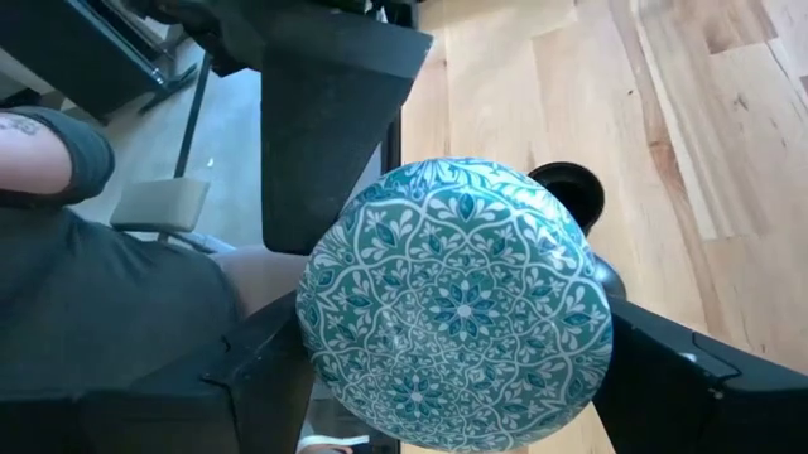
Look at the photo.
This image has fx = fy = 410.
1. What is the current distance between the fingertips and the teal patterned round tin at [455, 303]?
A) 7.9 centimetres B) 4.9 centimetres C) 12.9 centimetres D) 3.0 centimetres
D
